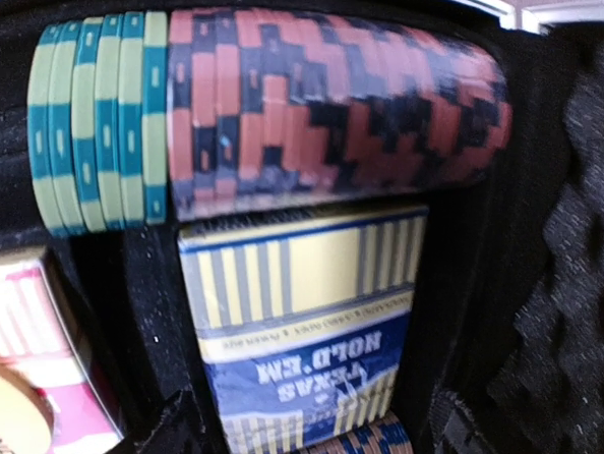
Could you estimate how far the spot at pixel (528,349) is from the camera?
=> The spot at pixel (528,349) sits about 9.6 cm away.
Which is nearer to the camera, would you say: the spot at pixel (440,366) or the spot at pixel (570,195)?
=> Looks like the spot at pixel (570,195).
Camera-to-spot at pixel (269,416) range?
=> I'd say 9.8 cm.
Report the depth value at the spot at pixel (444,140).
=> Roughly 6.1 cm from the viewpoint.
